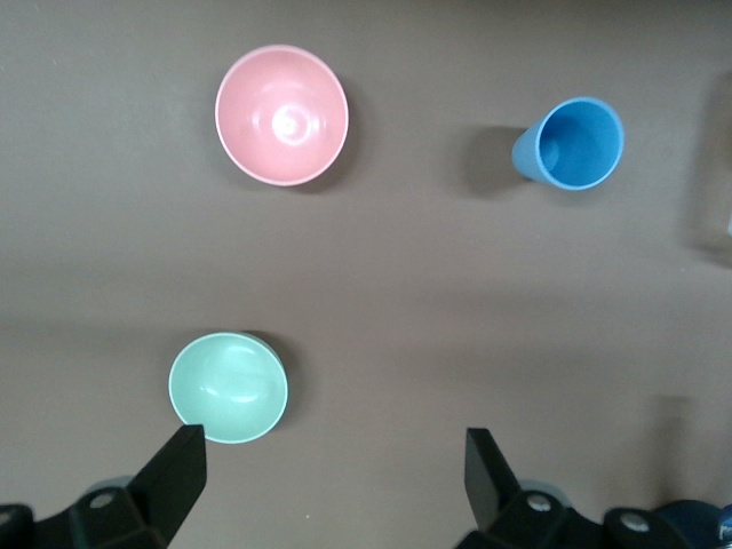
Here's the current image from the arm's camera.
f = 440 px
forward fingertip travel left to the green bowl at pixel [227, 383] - 38 cm.
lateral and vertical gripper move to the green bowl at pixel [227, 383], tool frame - 16 cm left and 12 cm down.
